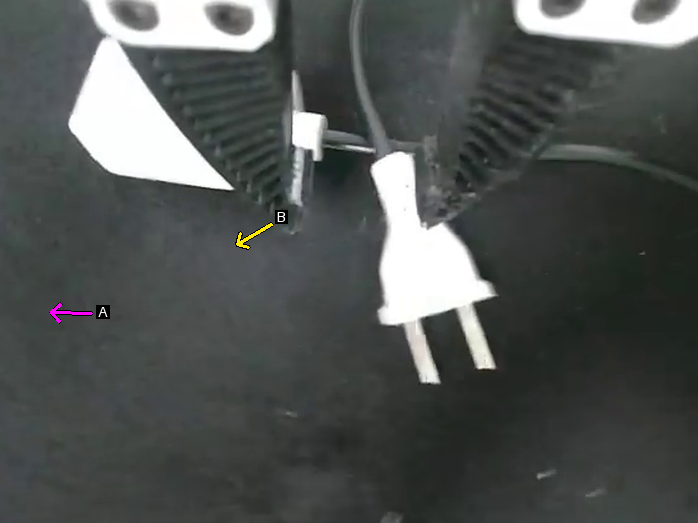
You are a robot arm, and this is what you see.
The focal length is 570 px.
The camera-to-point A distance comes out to 14.2 cm.
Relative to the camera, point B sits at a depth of 14.6 cm.
